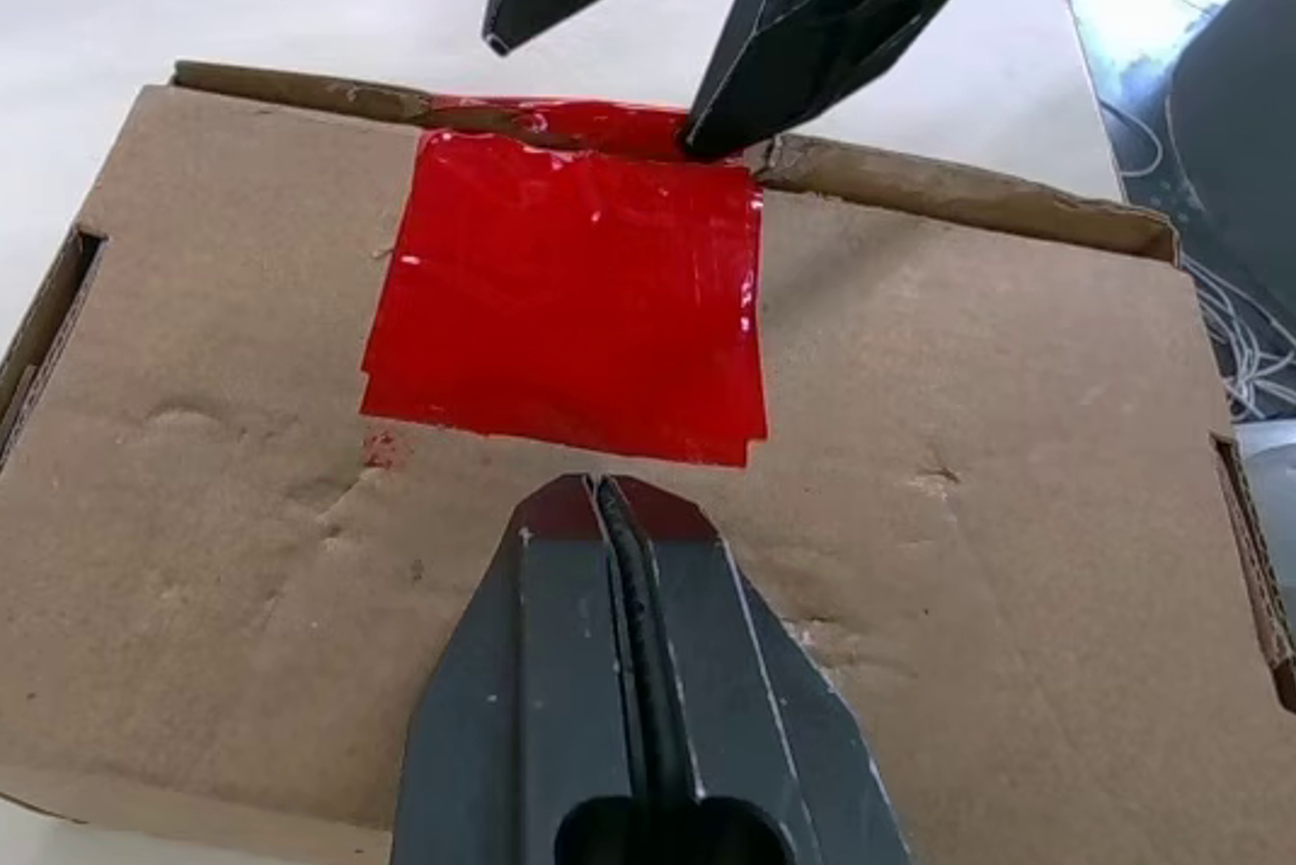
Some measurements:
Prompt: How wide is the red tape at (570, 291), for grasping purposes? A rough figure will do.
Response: 5 centimetres

